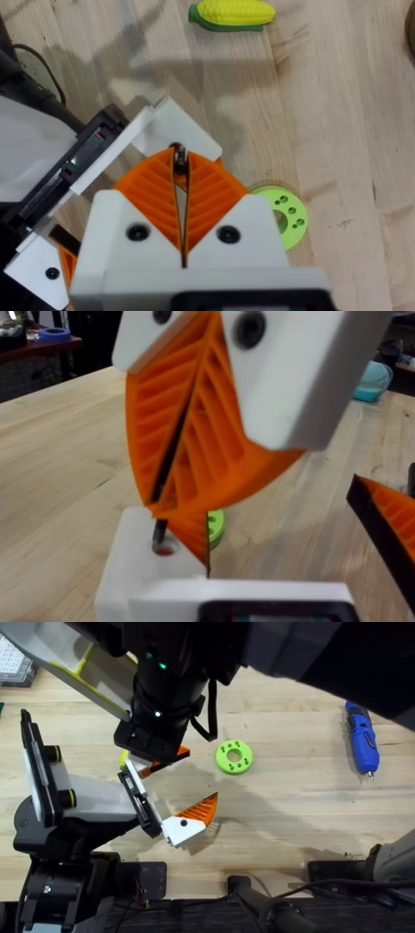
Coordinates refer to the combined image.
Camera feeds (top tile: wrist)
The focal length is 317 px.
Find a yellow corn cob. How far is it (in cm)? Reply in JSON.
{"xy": [230, 13], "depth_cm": 32.4}
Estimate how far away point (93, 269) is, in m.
0.104
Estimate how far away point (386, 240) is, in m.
0.414
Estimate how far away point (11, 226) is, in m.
0.211
